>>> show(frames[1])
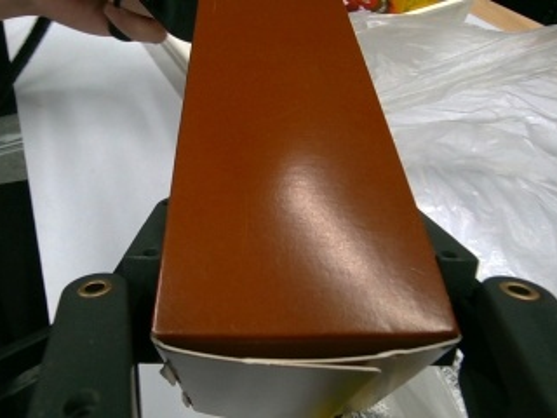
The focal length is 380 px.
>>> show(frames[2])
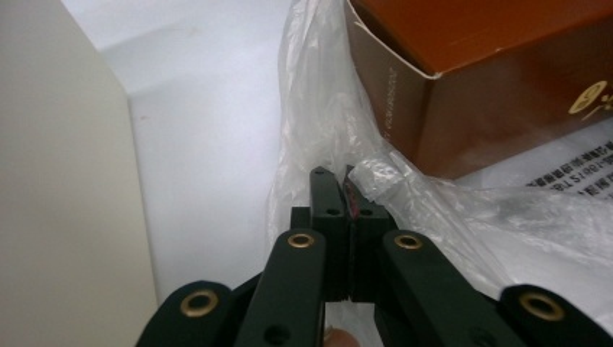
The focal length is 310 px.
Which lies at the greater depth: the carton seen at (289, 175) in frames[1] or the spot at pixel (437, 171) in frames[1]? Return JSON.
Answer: {"estimate": "spot at pixel (437, 171) in frames[1]"}
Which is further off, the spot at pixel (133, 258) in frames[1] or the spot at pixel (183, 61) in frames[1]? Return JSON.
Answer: {"estimate": "spot at pixel (183, 61) in frames[1]"}
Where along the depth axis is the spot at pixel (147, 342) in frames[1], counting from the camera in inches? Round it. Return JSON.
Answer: {"estimate_in": 3}
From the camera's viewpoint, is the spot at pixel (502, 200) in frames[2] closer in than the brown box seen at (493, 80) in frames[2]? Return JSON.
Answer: {"estimate": false}
